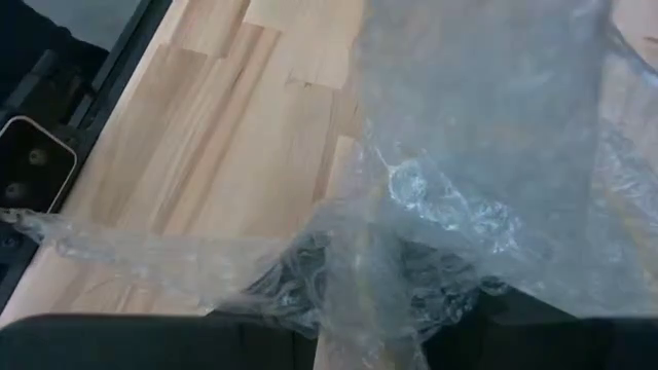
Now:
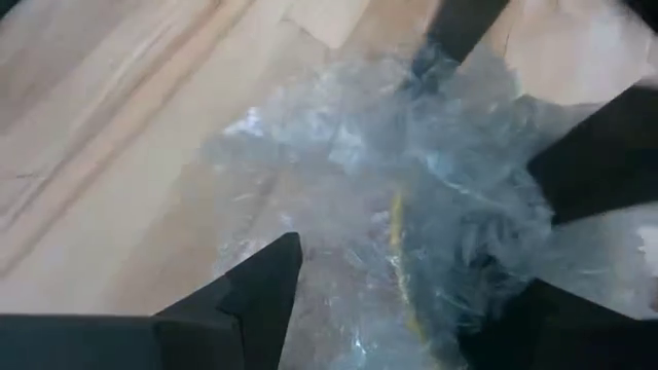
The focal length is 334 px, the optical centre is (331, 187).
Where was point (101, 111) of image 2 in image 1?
[158, 224]
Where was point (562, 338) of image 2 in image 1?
on the gripper
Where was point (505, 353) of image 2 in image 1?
on the gripper
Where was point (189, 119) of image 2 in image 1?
[224, 208]
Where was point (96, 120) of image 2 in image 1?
[155, 232]
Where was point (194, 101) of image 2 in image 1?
[224, 192]
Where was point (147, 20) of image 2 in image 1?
[175, 141]
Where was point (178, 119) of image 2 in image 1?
[215, 211]
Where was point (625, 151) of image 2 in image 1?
moved
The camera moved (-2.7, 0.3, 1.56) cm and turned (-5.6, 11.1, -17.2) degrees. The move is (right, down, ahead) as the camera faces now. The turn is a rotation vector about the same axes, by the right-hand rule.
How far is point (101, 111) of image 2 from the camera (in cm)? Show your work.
In image 1: (158, 224)
Lens distortion: small
Without the rotation = (158, 224) rotated by (5.6, -11.1, 17.2) degrees = (67, 124)
Shift in x = 67 - 101 = -34 px
Pixels from centre = 67 - 331 = -264 px
Depth = (focal length × move right - pixels from centre × move ahead) / shift = (334 × (-2.7) - (-264) × 1.56) / (-34) = (-901.8 - (-411.84)) / (-34) = -489.96 / (-34) = 14.4 cm
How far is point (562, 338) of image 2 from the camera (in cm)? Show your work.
In image 1: it moves with the camera, so can't triangulate
Depth ≈ 5.2 cm
